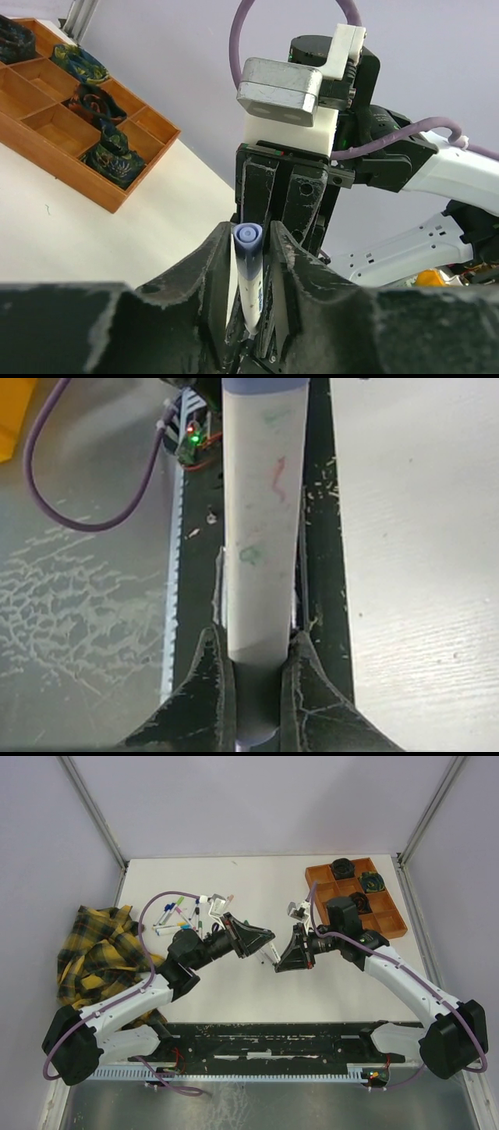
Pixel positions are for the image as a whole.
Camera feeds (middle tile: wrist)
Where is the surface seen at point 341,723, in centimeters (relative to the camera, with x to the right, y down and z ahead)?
(1.4, 2.4, 8.6)

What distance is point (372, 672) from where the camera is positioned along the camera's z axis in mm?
371

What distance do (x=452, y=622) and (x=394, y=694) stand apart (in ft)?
0.191

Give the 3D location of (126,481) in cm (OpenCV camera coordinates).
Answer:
(-12.6, -8.6, 59.8)

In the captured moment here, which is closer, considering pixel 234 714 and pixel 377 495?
pixel 234 714

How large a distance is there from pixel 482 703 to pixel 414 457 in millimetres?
180

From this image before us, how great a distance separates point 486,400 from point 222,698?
1.204 ft

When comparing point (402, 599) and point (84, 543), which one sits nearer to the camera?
point (402, 599)

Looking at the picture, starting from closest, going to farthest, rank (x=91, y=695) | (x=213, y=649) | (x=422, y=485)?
(x=213, y=649)
(x=422, y=485)
(x=91, y=695)

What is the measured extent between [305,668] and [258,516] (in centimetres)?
3.4

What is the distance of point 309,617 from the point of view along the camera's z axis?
1.374 ft

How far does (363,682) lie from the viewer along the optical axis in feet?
1.219

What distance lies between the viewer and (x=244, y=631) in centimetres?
11.3

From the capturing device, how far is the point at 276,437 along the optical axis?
0.288 feet

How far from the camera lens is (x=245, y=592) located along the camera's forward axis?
107 millimetres

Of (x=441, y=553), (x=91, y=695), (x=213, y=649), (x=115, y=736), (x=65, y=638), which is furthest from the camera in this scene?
(x=65, y=638)

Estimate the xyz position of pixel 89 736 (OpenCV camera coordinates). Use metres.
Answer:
(-0.136, 0.148, 0.494)

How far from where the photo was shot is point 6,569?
2.208 ft

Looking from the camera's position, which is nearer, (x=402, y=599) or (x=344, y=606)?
(x=402, y=599)

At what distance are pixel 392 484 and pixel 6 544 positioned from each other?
48.5 cm

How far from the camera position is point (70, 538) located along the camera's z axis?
2.028 ft

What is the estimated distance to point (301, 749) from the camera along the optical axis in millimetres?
74

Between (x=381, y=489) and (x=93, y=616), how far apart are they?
0.296m
